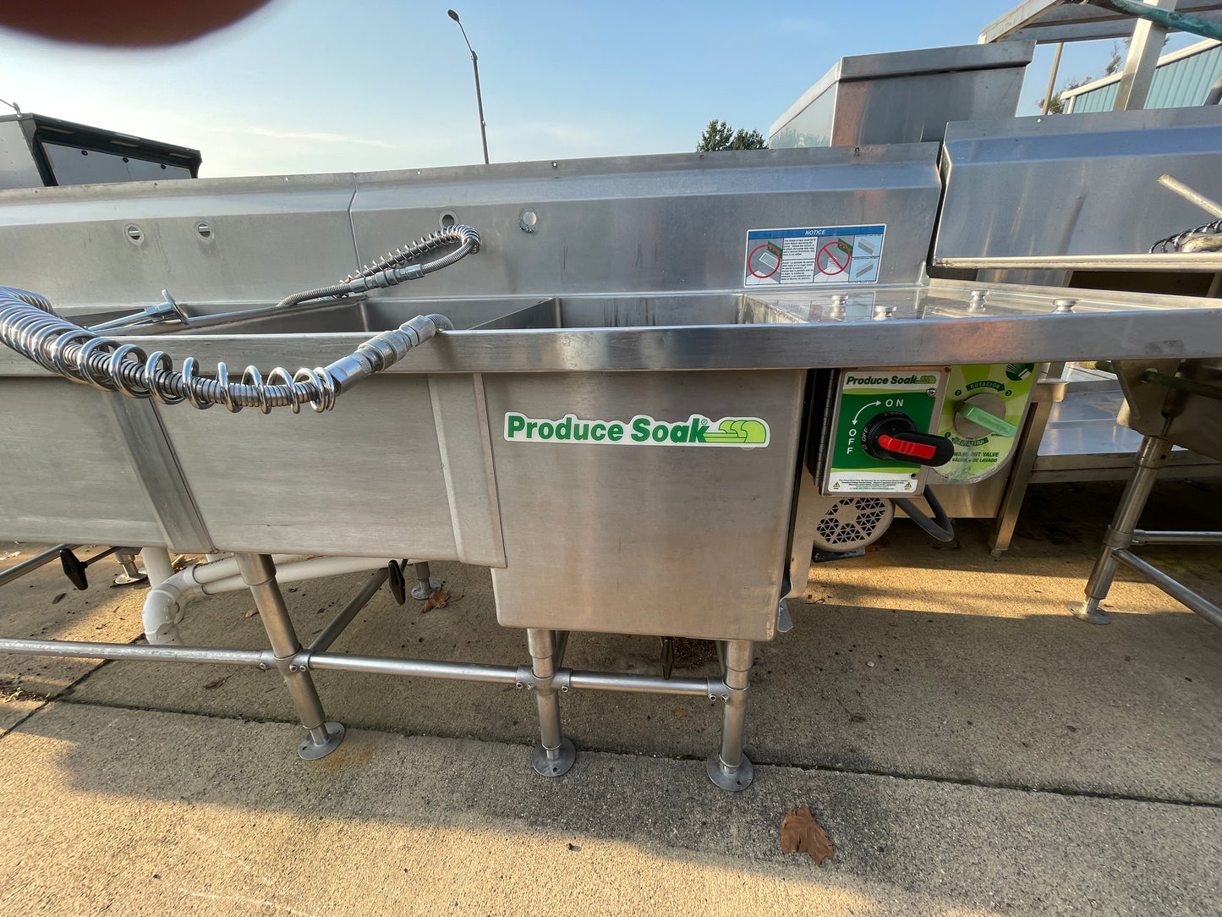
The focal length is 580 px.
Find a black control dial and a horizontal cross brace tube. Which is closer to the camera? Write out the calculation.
Black control dial: pixel (903, 441), depth: about 73.4 cm
Horizontal cross brace tube: pixel (639, 683), depth: about 104.3 cm
Comparison: 73.4 < 104.3
Answer: black control dial
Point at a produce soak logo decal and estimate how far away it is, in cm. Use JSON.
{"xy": [639, 431], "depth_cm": 78.9}
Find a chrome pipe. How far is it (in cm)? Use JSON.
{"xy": [408, 667], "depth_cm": 111.2}
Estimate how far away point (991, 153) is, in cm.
123.2
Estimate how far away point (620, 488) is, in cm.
82.9
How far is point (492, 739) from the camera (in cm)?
126.1
